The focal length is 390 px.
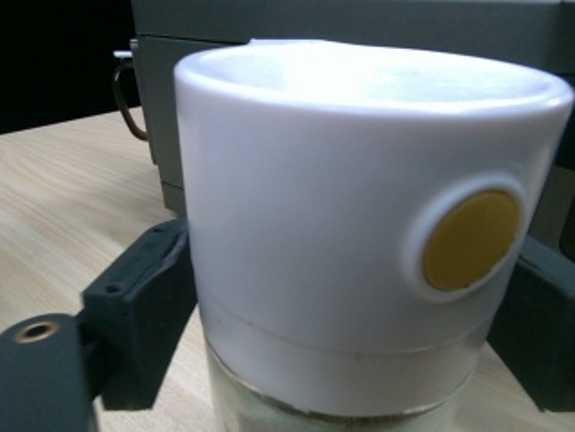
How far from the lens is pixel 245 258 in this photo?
0.05 metres

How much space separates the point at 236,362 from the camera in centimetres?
6.2

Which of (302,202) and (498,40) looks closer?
(302,202)

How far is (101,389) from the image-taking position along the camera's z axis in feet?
0.22

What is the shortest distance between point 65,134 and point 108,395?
44.1 cm

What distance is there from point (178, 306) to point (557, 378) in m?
0.07

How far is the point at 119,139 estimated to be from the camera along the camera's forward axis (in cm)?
42.3

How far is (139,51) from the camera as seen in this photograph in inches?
8.60

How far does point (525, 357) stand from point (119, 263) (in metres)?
0.08

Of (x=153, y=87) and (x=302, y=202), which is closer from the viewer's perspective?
(x=302, y=202)

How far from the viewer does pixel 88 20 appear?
2.335 ft

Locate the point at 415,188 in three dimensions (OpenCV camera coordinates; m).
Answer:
(0.014, -0.003, 0.043)

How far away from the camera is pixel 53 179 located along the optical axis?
0.33 metres

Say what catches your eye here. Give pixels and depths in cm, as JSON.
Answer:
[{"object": "shaker", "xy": [363, 234], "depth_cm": 4.6}]

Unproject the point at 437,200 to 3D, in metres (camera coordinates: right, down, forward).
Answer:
(0.017, -0.002, 0.044)

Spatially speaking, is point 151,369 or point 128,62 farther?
point 128,62

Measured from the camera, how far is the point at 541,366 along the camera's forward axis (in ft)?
0.23

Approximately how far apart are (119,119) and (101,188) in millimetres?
209
